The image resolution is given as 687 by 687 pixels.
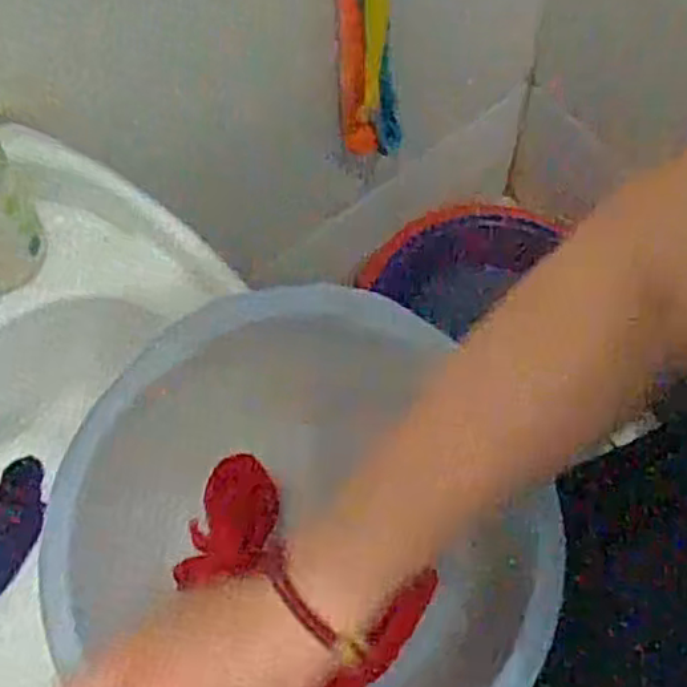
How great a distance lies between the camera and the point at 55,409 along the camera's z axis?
2.332ft

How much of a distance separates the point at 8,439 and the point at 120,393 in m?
0.281

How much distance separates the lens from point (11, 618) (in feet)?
2.289

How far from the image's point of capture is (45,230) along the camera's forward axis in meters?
0.626

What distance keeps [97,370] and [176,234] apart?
0.492 ft

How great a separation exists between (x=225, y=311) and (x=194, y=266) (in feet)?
0.463

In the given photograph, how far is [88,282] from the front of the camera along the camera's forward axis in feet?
2.097

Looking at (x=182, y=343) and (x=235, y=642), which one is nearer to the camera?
(x=235, y=642)

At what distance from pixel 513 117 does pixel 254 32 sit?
10.92 inches

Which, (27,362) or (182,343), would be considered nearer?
(182,343)

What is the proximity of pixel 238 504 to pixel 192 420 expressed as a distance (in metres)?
0.054

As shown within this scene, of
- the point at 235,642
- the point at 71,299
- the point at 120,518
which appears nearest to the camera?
the point at 235,642

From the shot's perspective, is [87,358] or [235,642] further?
[87,358]

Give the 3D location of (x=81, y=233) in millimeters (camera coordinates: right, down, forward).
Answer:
(-189, -79, 636)

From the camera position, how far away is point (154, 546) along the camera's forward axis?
46.5cm

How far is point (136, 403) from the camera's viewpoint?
1.582 feet

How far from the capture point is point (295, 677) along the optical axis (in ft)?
1.248

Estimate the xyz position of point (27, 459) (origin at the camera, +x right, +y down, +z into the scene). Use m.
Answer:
(-0.265, 0.098, 0.730)

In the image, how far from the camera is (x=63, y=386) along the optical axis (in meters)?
0.699

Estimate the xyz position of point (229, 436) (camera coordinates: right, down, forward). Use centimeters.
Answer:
(-6.6, 5.4, 50.2)

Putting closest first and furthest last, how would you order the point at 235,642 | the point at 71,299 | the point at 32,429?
the point at 235,642 → the point at 71,299 → the point at 32,429

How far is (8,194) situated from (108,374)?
0.161m

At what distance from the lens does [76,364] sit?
0.689m
